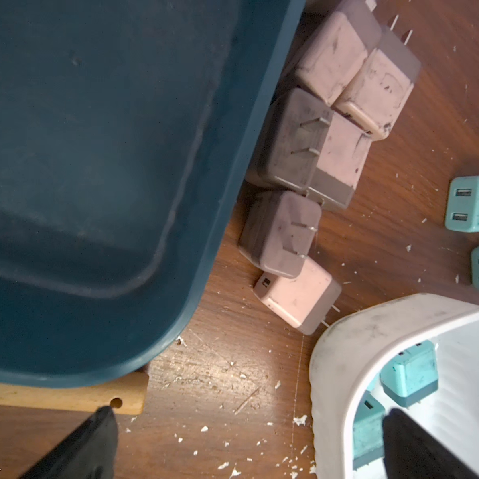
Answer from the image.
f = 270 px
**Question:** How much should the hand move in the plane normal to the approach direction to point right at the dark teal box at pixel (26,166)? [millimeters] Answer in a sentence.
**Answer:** You'd move 110 millimeters to the left and 62 millimeters up.

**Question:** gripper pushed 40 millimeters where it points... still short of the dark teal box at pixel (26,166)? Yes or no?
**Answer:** yes

